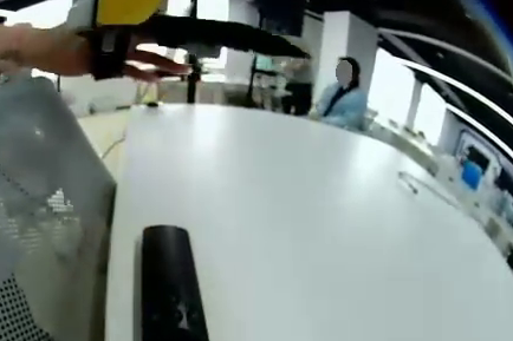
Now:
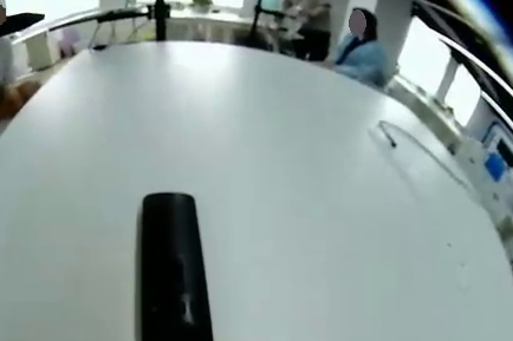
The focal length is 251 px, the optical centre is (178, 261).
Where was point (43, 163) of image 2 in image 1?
[223, 211]
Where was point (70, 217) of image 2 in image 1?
[302, 263]
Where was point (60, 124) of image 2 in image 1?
[202, 174]
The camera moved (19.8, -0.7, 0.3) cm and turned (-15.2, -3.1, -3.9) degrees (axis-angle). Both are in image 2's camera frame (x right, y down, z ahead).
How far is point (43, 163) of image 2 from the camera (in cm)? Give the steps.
Match in image 1: (223, 211)
Lens distortion: too large to triangulate
Depth by eye ~ 21.1 cm
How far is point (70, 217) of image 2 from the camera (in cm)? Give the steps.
Match in image 1: (302, 263)
Lens distortion: too large to triangulate
Depth by eye ~ 17.7 cm
